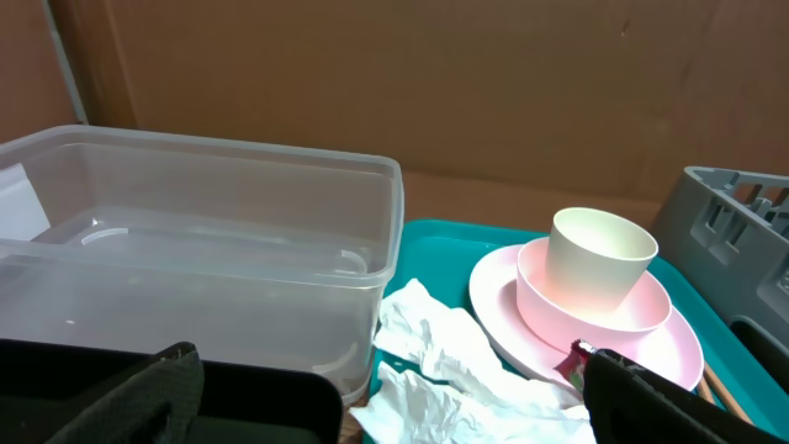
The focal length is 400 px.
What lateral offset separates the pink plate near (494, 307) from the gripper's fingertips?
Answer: right by 86 mm
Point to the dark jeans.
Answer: This photo doesn't show any dark jeans.
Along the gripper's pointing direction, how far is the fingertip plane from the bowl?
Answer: 164 mm
